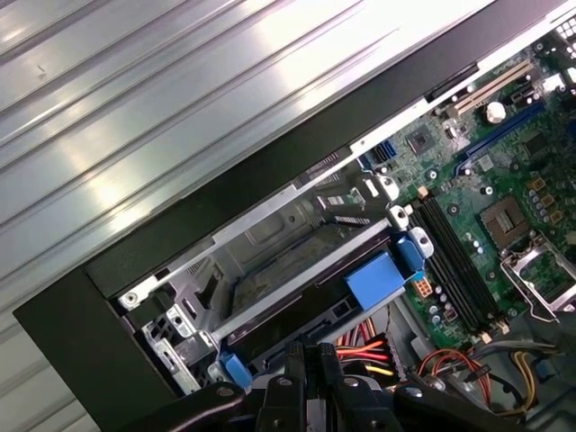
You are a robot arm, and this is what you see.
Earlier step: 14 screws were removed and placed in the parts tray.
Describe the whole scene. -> A desktop computer lies open at an angle, with its drive bay, wiring and green circuit board exposed. It rests against a shiny, ribbed silver surface. Part of a black gripper reaches in from the bottom of the view.
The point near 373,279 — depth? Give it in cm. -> 18.1 cm
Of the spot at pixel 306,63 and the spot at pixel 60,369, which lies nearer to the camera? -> the spot at pixel 60,369
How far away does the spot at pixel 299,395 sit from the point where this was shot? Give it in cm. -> 10.0 cm
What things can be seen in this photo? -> An opened desktop computer with a green circuit board, coloured wires and blue plastic parts, a ribbed metal surface, and a black gripper at the bottom edge.
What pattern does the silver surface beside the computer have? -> Parallel ridges or grooves
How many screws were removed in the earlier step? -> 14 screws
